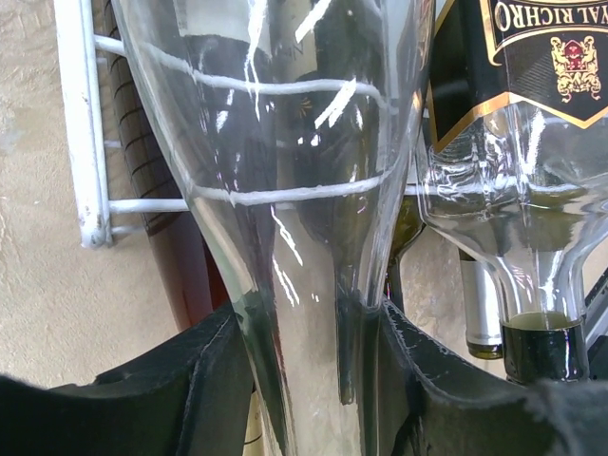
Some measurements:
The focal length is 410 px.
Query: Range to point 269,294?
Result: About 4.6 in.
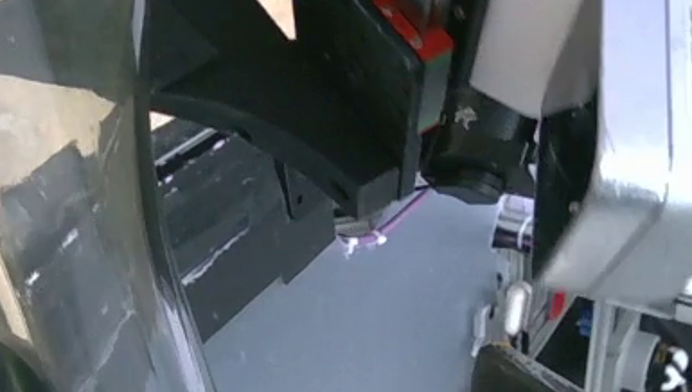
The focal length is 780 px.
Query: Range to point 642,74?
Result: About 4.2 in.
